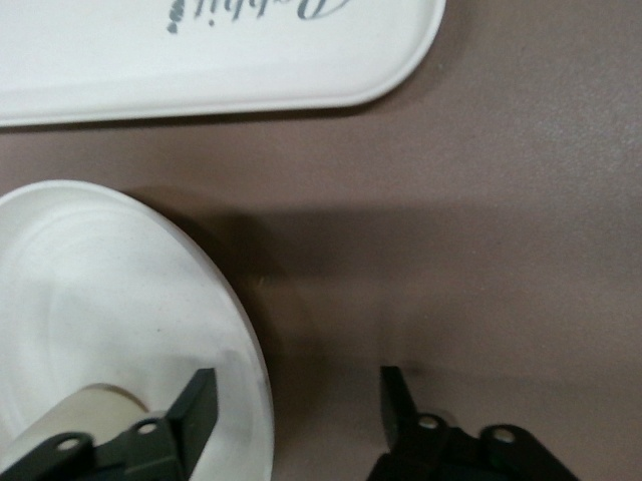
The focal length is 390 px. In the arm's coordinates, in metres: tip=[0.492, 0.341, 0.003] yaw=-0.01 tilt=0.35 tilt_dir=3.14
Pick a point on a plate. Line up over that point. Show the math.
Plate: pixel (112, 300)
Going straight down, the gripper lands at: (304, 375)
Gap right in the image ~ -0.097 m
Gap up in the image ~ 0.029 m
Image right, in the arm's axes = (cos(yaw), sin(yaw)) = (cos(-0.01), sin(-0.01)) = (1.000, -0.010)
Image up, in the arm's axes = (-sin(yaw), cos(yaw)) = (0.010, 1.000)
Move = gap right * image right + gap up * image up = -0.097 * (1.000, -0.010) + 0.029 * (0.010, 1.000) = (-0.097, 0.030) m
Goal = tip + move = (0.492, 0.341) + (-0.097, 0.030) = (0.395, 0.371) m
Length of the move = sqrt((-0.097)**2 + 0.030**2) = 0.102 m
Lined up before the move (within 0.02 m)? 0.102 >= 0.02, so no
